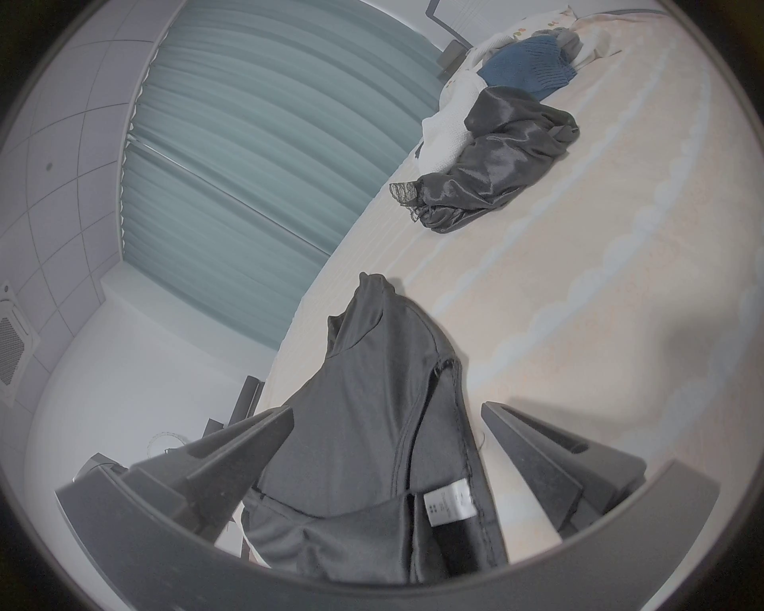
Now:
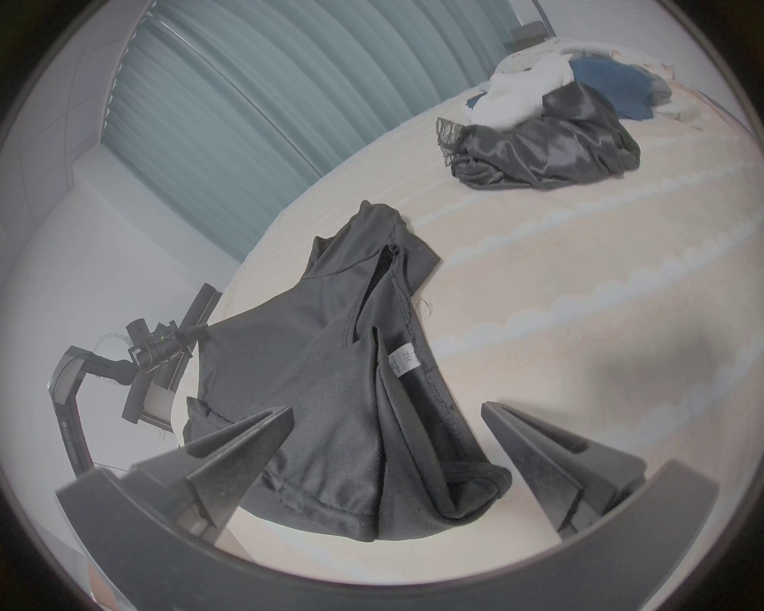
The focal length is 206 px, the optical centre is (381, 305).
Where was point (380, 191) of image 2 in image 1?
[374, 259]
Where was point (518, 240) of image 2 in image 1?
[487, 268]
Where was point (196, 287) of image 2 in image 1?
[240, 381]
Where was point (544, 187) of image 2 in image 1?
[499, 205]
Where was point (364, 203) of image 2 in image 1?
[362, 275]
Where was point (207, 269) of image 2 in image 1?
[247, 362]
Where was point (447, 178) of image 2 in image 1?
[421, 230]
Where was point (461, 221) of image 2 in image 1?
[438, 269]
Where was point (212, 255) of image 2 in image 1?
[250, 349]
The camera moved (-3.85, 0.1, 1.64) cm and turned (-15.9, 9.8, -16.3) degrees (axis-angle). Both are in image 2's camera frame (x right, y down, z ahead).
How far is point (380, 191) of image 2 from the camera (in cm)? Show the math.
Same point in image 1: (374, 259)
Lens distortion: too large to triangulate
Depth by eye ≈ 36.5 cm
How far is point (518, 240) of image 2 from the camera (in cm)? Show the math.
Same point in image 1: (487, 268)
Lens distortion: too large to triangulate
Depth by eye ≈ 14.2 cm
